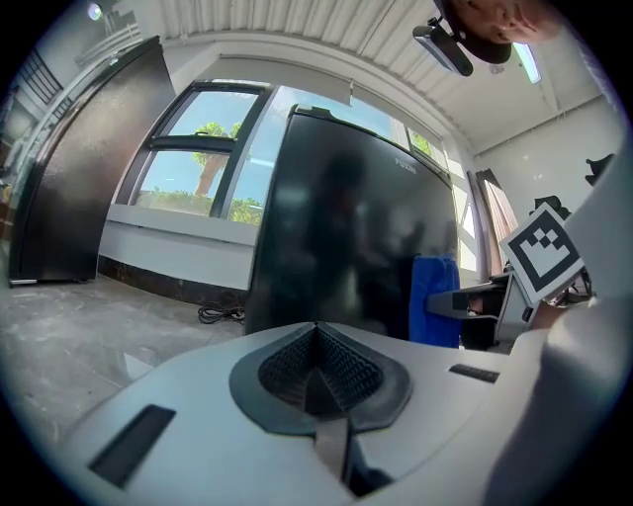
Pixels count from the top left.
Query: Between the spot at (236,263) and the spot at (307,311), what's the distance, in cm? Leave out the unit.
Result: 56.1
Query: From the camera's point of view, how much farther is the spot at (189,303) than the spot at (385,175), in cm? Leave out the unit.
Result: 31.6
Query: Guess how far the spot at (236,263) is from the lens. Use cm. Leave out the unit.
Result: 61.5
Query: At what distance from the camera does the spot at (307,311) appear, in cm? Leave out the unit.
Result: 16.5
Query: is the spot at (405,160) more distant from the lens than the spot at (327,173)
Reply YES or NO.
Result: YES
Query: Depth estimate for the spot at (335,311), please. Use cm. Leave out the unit.
Result: 17.4
Query: What's the as-the-crow-flies distance from the spot at (385,175) to the spot at (335,311), in cm? Leave out the unit.
Result: 21.4
